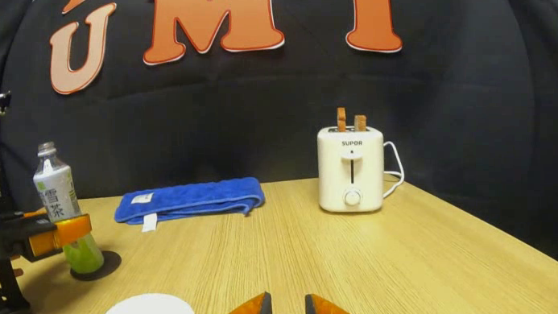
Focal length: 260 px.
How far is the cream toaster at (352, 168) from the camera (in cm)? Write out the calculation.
Physical size ≈ 12.7 cm
Edge pixels: (318, 168), (382, 168)
Apparent size = 382 - 318 = 64 px
Distance = focal length × physical size / apparent size = 260 × 12.7 / 64 = 51.6 cm
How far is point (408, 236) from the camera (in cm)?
37.9
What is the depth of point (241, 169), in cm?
74.4
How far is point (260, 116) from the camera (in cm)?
68.8
